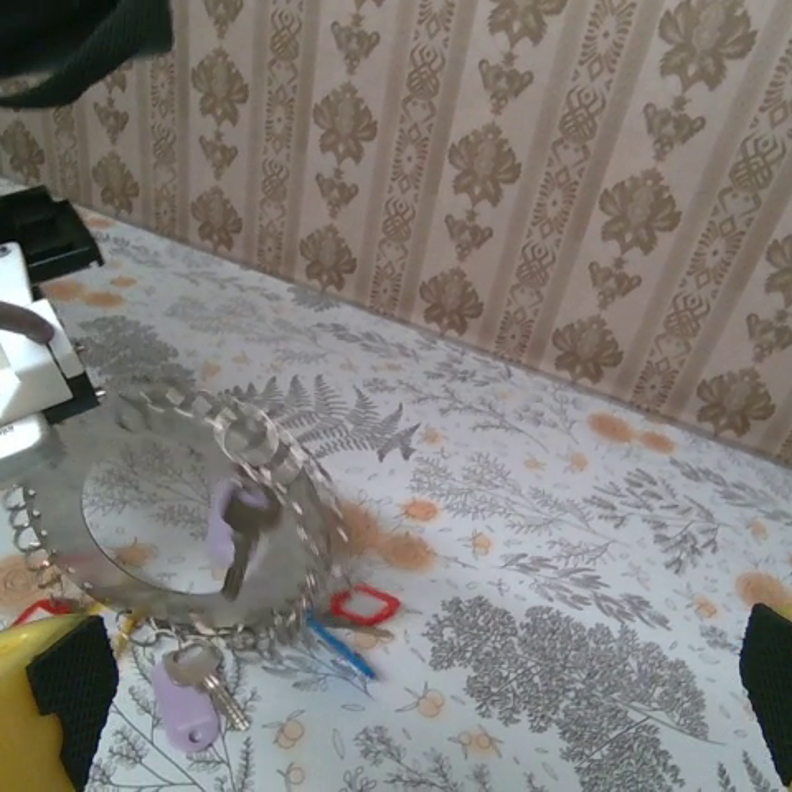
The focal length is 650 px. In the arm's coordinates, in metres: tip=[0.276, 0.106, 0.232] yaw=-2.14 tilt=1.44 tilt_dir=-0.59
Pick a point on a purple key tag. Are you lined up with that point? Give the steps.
Purple key tag: pixel (187, 710)
Spot straight below the gripper: below the picture
Error right in the picture ≈ -0.071 m
Error up in the picture ≈ 0.110 m
Picture right, in the arm's axes = (cos(yaw), sin(yaw)) = (cos(-2.14), sin(-2.14)) = (-0.539, -0.842)
Picture up, in the arm's axes = (-sin(yaw), cos(yaw)) = (0.842, -0.539)
Move = error right · picture right + error up · picture up = -0.071 · (-0.539, -0.842) + 0.110 · (0.842, -0.539) = (0.131, 0.000) m
New position = tip + move = (0.276, 0.106) + (0.131, 0.000) = (0.407, 0.106) m
Length of the move = √(0.131² + 0.000²) = 0.131 m
Lined up (within 0.02 m)? 0.131 ≥ 0.02, so no
